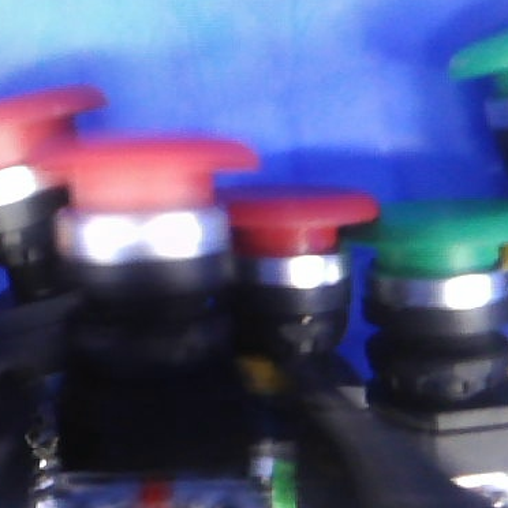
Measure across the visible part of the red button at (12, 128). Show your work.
True size ≈ 1.2 cm
Edges: (5, 100), (22, 163)
Size in pixels = sqrt((22 - 5)^2 + (163 - 100)^2) = 65 px
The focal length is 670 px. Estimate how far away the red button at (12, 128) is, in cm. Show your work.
Depth = focal length * true size / size in pixels = 670 * 1.2 / 65 = 12.4 cm
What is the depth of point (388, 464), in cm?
8.6
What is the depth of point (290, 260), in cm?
12.9
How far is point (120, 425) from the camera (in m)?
0.108
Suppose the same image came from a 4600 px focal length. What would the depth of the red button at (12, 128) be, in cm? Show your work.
Depth = focal length * true size / size in pixels = 4600 * 1.2 / 65 = 84.9 cm
